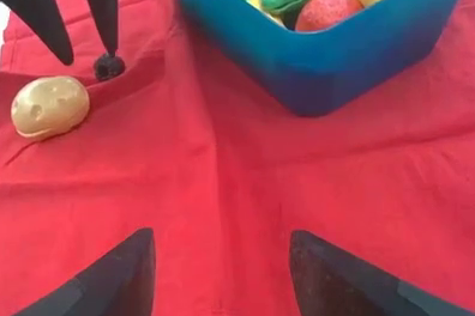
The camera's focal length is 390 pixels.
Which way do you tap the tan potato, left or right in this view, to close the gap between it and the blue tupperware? right
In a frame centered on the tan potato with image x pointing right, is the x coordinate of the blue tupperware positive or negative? positive
